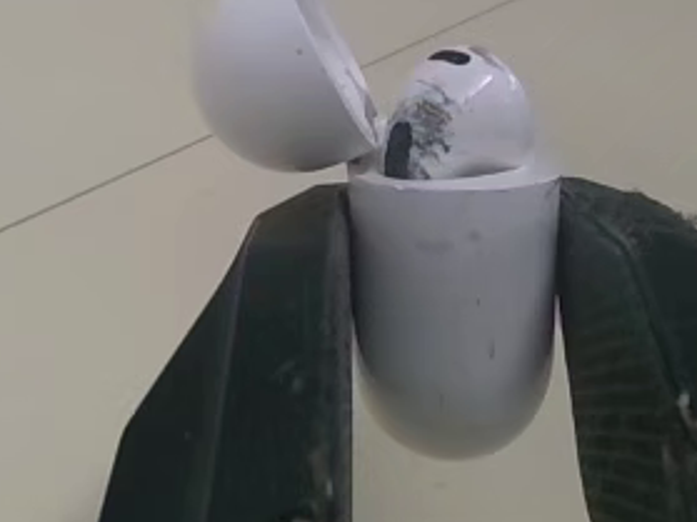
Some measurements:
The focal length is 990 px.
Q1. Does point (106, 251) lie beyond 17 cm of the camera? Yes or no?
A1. Yes.

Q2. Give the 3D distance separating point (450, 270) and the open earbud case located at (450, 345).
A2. Close to 0.7 cm.

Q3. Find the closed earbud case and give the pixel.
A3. I don't see any closed earbud case in this image.

